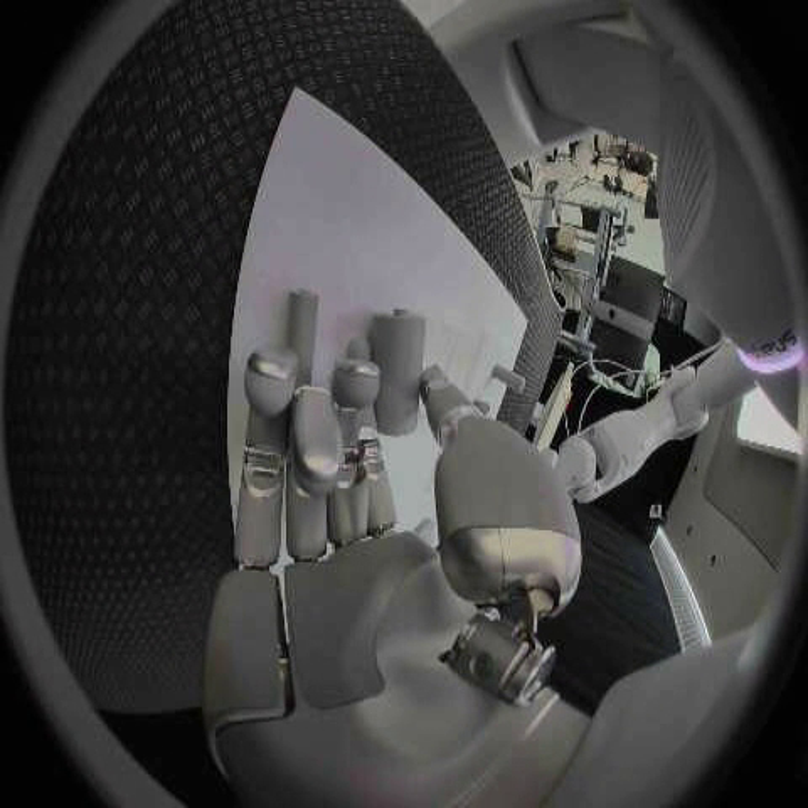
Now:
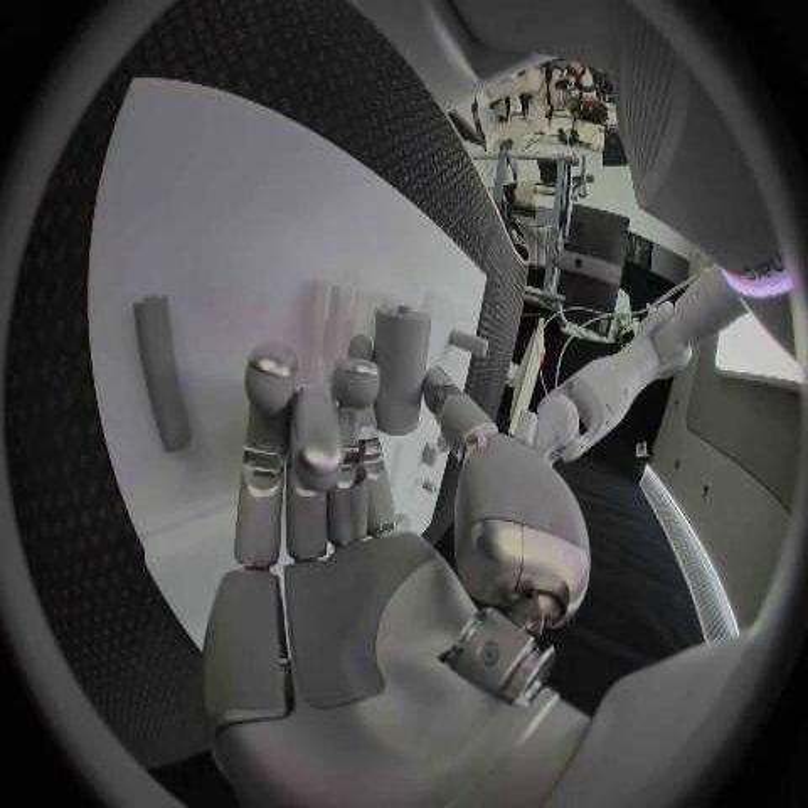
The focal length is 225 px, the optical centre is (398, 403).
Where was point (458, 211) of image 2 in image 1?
[511, 261]
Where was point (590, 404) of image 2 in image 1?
[607, 452]
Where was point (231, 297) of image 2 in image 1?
[350, 304]
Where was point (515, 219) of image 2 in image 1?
[555, 262]
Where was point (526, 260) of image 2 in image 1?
[562, 306]
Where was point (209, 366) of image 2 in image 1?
[324, 352]
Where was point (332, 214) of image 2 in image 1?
[425, 257]
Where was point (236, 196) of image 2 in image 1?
[363, 226]
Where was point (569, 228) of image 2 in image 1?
[606, 278]
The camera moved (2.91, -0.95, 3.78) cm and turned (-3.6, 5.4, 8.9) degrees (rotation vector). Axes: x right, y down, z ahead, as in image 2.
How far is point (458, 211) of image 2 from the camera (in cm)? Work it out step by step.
Same point in image 1: (511, 261)
Lens distortion: too large to triangulate
Estimated depth ≈ 20.8 cm
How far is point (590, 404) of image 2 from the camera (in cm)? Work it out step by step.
Same point in image 1: (607, 452)
Lens distortion: too large to triangulate
Estimated depth ≈ 32.2 cm
